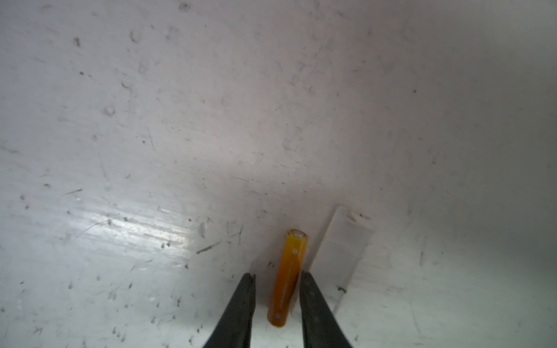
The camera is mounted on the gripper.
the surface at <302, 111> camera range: 90 mm.
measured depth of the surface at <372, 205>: 104 mm.
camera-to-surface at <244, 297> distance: 75 mm.
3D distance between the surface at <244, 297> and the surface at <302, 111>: 77 mm.
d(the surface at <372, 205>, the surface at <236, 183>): 72 mm.
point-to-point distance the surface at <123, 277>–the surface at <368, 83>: 139 mm.
